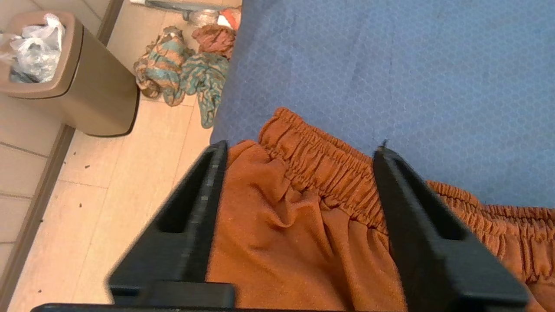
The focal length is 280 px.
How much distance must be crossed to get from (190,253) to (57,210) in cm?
102.9

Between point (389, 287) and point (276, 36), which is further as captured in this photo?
point (276, 36)

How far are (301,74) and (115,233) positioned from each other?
80.3cm

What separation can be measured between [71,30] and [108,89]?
0.177m

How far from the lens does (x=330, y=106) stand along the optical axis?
269mm

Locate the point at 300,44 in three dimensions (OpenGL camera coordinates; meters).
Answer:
(0.023, 0.120, -0.291)

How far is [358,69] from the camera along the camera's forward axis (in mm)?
283

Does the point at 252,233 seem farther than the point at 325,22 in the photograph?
No

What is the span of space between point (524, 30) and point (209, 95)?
0.789 metres

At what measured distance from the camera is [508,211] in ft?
0.789

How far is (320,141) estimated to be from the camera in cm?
25.4

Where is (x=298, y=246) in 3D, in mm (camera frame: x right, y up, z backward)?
(17, -69, -228)

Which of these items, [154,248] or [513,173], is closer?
[154,248]

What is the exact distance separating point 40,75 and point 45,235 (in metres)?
0.487

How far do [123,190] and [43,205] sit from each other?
0.822 feet

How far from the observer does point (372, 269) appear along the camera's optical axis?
0.218 m

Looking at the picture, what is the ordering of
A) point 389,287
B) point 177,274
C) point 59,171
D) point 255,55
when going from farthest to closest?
point 59,171 > point 255,55 > point 389,287 > point 177,274

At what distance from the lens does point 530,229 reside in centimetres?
23.4

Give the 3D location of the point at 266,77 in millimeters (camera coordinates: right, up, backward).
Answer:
(-12, 83, -281)

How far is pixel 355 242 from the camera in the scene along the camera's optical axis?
0.230m

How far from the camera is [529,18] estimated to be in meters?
0.302

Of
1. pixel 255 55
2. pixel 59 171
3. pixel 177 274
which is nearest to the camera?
pixel 177 274

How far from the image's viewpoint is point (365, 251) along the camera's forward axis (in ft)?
0.738
